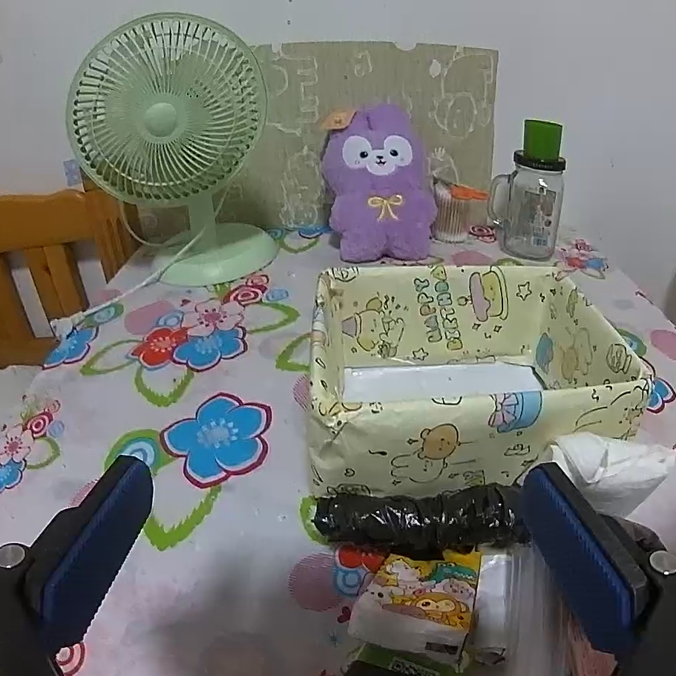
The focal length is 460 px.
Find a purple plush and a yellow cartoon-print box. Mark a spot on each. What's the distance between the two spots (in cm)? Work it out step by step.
Purple plush: at (373, 165), depth ≈ 55.2 cm
Yellow cartoon-print box: at (517, 312), depth ≈ 35.1 cm
Gap across the image ≈ 21.9 cm
Depth gap = 55.2 − 35.1 = 20.1 cm
Distance = √(gap across the image² + depth gap²) = √(21.9² + 20.1²) = 29.7 cm
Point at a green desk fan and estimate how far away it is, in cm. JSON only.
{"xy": [167, 101], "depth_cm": 38.5}
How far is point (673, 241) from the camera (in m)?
0.71
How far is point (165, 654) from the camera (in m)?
0.19
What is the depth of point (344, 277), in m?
0.34
